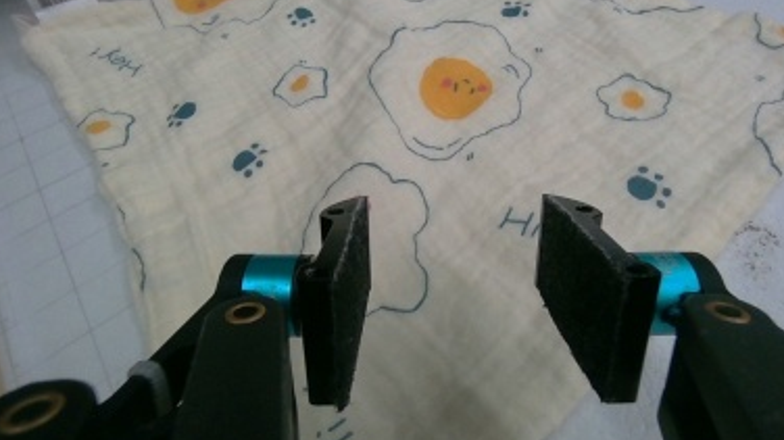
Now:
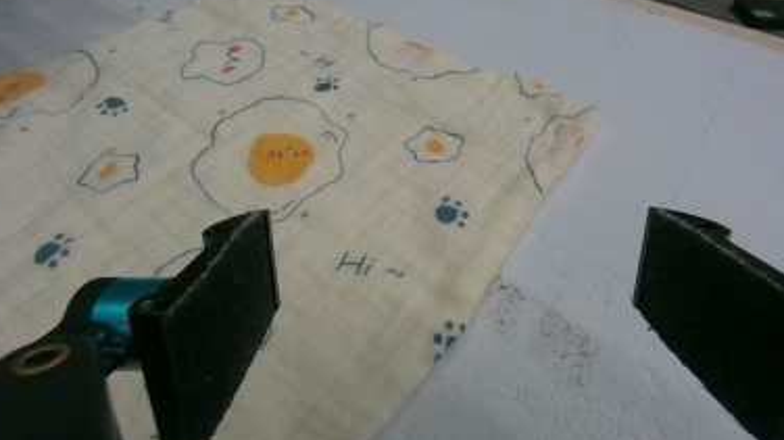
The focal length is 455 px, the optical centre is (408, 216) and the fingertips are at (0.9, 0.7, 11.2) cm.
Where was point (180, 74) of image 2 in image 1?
out of view
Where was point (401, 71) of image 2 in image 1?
[603, 1]
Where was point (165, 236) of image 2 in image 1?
[341, 156]
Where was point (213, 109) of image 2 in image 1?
[394, 27]
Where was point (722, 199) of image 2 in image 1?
out of view
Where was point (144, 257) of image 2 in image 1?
[321, 176]
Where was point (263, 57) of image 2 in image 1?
out of view
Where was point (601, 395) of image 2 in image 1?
out of view
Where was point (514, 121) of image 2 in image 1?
[741, 78]
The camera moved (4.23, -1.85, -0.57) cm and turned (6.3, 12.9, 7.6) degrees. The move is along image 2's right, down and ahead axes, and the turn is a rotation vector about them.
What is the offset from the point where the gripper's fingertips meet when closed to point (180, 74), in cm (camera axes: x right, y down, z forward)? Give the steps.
In image 1: out of view, so can't triangulate
Estimated depth ~ 27.4 cm
Right of the camera = (x - centre x) * depth / focal length = (180 - 408) * 27.4 / 455 = -13.7 cm
Down from the camera = (y - centre y) * depth / focal length = (74 - 216) * 27.4 / 455 = -8.6 cm
Offset = (right, down, depth) - fingertips = (-13.7, -8.6, 27.4) - (0.9, 0.7, 11.2) = (-14.6, -9.3, 16.2) cm
Between the fingers? no
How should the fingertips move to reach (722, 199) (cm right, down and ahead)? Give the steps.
In image 1: out of view, so can't triangulate
Estimated depth ~ 21.2 cm
Right of the camera ~ 14.8 cm
Down from the camera ~ -0.8 cm
Offset = (right, down, depth) - fingertips = (14.8, -0.8, 21.2) - (0.9, 0.7, 11.2) = (13.9, -1.5, 10.0) cm
Between the fingers? no
